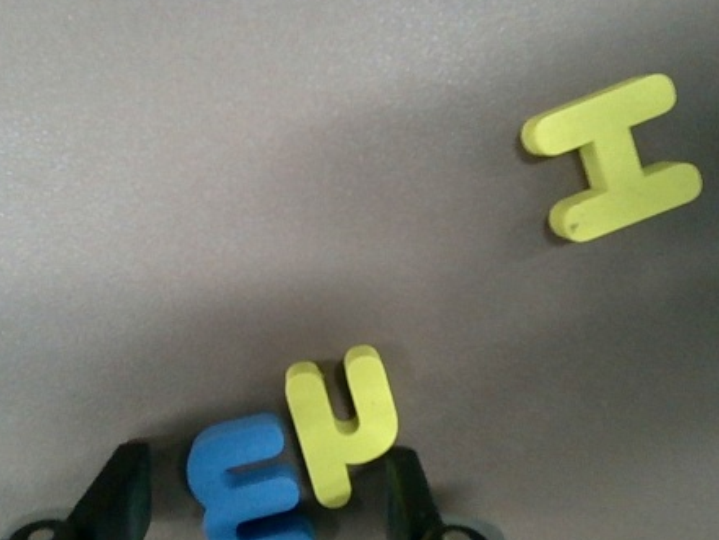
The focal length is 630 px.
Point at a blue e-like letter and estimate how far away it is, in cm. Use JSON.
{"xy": [256, 535], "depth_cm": 14.9}
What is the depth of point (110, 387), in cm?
14.9
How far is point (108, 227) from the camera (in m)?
0.144
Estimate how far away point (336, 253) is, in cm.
14.6
